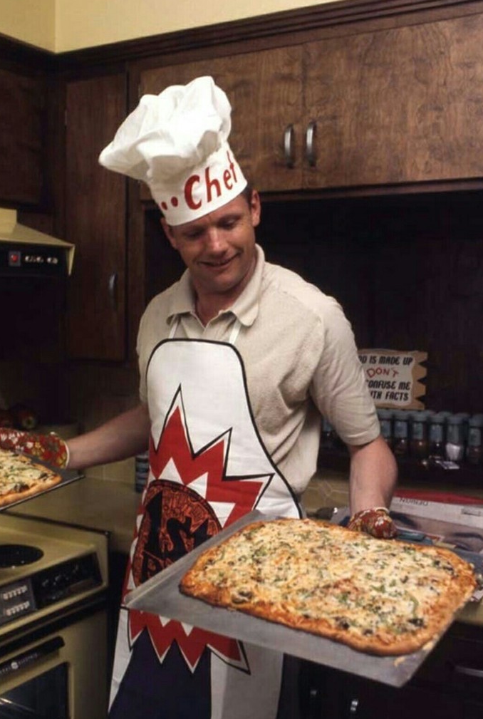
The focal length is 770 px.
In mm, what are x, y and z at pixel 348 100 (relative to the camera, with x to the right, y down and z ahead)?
(250, -609, 1814)

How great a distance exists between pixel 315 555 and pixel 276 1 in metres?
1.54

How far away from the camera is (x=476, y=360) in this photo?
2.15m

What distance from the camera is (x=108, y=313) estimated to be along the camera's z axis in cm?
224

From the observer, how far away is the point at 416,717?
1.73 meters

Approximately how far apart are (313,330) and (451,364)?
84 cm

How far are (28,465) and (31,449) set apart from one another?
2.5 inches

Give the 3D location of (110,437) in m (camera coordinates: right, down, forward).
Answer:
(-0.31, 0.18, 1.81)

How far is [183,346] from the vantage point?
5.29 feet

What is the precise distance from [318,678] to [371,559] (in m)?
0.67

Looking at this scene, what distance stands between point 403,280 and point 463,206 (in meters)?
0.31

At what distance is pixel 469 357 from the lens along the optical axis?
2159 millimetres

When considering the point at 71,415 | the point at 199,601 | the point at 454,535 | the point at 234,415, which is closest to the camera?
the point at 199,601

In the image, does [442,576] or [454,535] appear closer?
[442,576]

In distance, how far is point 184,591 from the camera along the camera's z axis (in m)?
1.20

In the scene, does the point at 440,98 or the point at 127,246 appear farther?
the point at 127,246

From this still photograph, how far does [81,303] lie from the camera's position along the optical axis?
2.29 m

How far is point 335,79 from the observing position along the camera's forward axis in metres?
1.83

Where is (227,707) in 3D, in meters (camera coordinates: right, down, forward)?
(-0.03, 0.66, 1.47)

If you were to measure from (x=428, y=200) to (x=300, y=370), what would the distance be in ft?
2.18

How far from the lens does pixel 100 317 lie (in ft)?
7.42

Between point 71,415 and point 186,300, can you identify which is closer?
point 186,300

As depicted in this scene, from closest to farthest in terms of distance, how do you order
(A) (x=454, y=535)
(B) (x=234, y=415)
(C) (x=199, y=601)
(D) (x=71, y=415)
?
(C) (x=199, y=601)
(B) (x=234, y=415)
(A) (x=454, y=535)
(D) (x=71, y=415)
